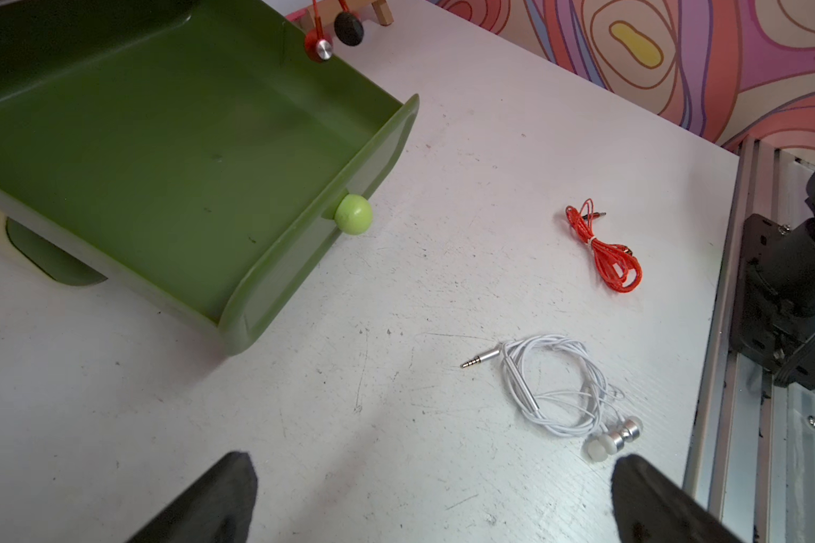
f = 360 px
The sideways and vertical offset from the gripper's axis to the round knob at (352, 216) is 5 cm to the left and 2 cm up.
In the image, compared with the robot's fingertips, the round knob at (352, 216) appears higher.
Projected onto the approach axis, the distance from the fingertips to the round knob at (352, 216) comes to 14 cm.
